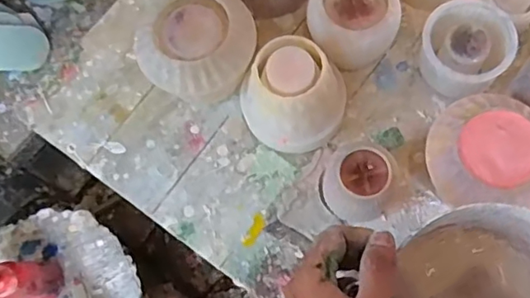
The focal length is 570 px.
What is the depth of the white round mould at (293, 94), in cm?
61.7
